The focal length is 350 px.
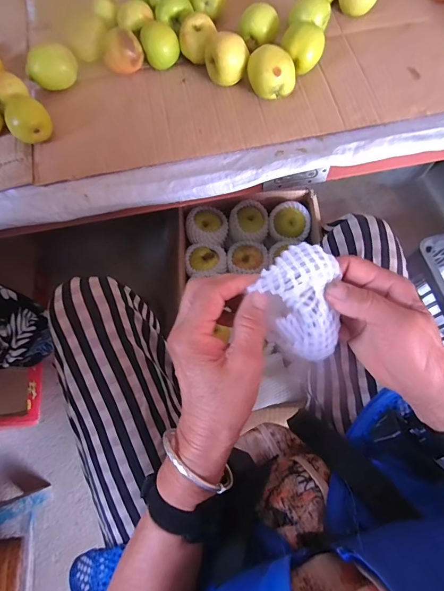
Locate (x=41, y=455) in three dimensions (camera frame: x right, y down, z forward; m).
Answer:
(-0.407, 0.362, 0.780)

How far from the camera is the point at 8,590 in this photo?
477mm

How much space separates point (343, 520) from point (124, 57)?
0.656 meters

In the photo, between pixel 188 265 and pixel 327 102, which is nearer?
pixel 327 102

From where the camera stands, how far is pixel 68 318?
36.7cm

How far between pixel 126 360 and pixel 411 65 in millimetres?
619

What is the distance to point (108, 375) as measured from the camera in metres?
0.362

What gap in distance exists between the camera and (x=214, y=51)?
0.498m

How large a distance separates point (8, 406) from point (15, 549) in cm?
25.0

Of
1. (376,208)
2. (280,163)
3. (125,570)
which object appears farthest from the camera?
(376,208)

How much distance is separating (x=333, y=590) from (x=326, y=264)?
0.204 meters

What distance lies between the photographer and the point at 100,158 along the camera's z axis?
511 mm

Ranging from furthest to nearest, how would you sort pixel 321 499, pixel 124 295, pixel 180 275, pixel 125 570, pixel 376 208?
pixel 376 208 > pixel 180 275 > pixel 124 295 > pixel 321 499 > pixel 125 570

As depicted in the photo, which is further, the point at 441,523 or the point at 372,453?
the point at 372,453

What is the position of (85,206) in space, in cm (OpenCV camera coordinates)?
(-19.2, -12.5, 48.4)

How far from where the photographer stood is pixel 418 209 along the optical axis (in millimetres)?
956

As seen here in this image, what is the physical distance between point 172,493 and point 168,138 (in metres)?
0.464

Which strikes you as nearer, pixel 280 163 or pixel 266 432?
pixel 266 432

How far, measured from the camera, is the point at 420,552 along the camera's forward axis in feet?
0.668

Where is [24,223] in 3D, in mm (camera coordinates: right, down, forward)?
(-277, -102, 485)

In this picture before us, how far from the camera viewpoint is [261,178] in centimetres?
48.4

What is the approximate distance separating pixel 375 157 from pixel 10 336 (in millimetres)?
594

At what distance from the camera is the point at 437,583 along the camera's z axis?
185mm
